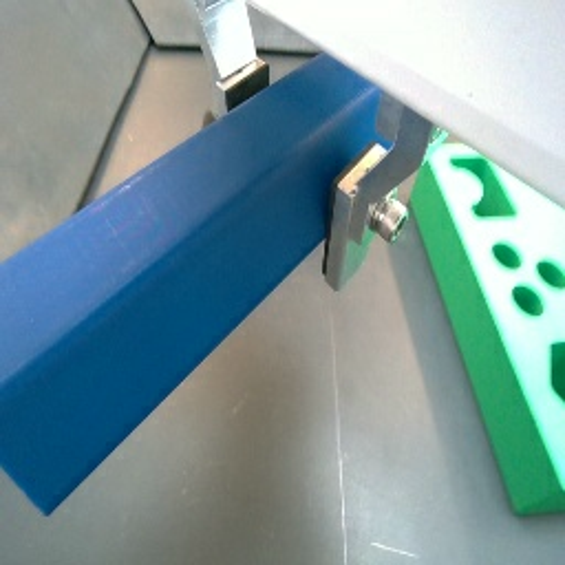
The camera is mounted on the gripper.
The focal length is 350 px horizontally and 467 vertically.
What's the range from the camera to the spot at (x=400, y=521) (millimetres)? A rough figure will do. 222
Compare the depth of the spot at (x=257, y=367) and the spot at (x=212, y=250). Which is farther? spot at (x=257, y=367)
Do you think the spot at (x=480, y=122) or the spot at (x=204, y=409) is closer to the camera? spot at (x=480, y=122)
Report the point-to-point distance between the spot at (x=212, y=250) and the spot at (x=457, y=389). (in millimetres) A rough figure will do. 242
